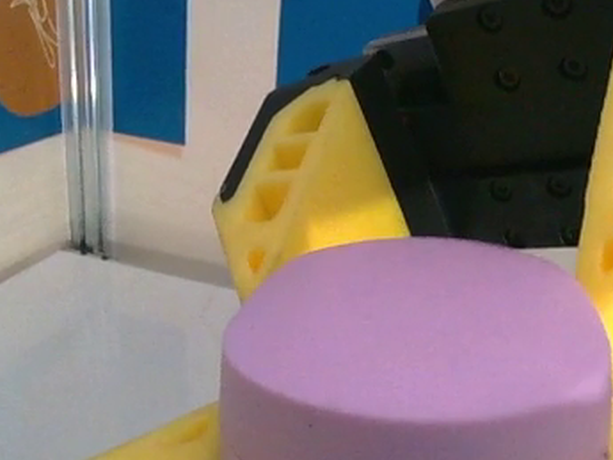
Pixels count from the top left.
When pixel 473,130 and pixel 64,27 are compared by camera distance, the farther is pixel 64,27.
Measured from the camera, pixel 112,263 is 0.84 m away.
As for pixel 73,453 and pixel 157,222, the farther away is pixel 157,222.
